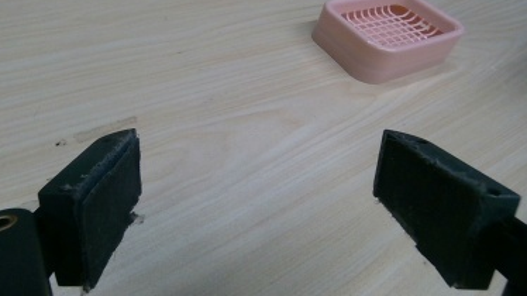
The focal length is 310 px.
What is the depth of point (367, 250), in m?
0.170
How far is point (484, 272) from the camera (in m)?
0.066
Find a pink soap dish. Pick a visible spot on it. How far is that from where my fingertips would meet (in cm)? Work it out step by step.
Where the fingertips would meet: pixel (257, 147), depth ≈ 11.4 cm
Pink soap dish: pixel (385, 34), depth ≈ 28.8 cm
Forward = object depth - fingertip depth = 28.8 - 11.4 = 17.4 cm
Right of the fingertips ≈ 13.6 cm
Down from the fingertips ≈ -9.5 cm
Straight-line distance = sqrt(forward^2 + right^2 + down^2) = sqrt(17.4^2 + 13.6^2 + (-9.5)^2) = 24.0 cm
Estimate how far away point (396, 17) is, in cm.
31.2
